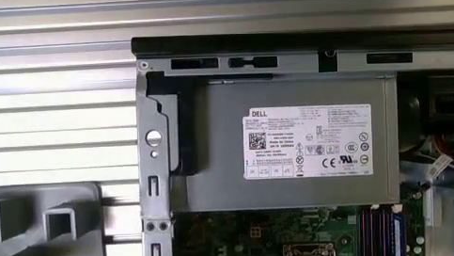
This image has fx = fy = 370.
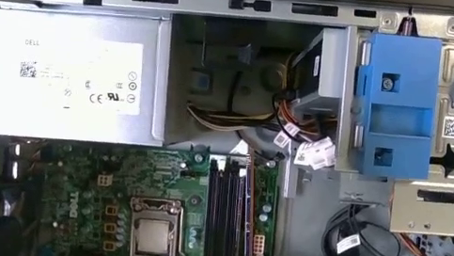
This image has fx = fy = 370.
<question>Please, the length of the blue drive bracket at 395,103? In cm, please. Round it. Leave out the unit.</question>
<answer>8</answer>
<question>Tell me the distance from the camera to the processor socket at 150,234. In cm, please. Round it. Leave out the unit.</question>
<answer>37</answer>
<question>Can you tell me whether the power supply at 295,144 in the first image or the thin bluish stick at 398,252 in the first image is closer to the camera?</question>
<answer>power supply</answer>
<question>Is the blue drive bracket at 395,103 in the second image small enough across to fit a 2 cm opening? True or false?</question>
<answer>False.</answer>
